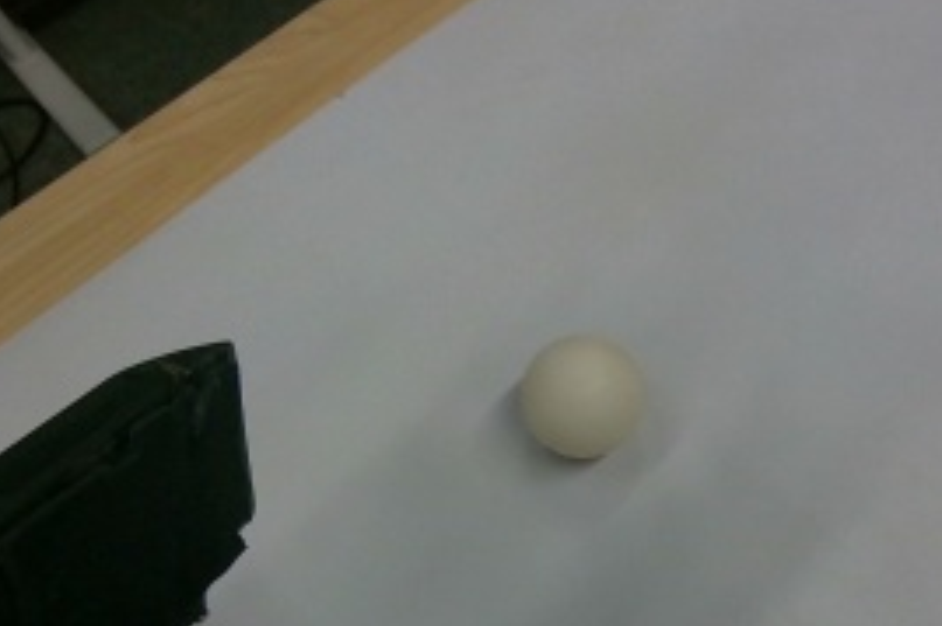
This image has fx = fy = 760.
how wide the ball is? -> 1.5in
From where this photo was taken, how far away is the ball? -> 9.2in
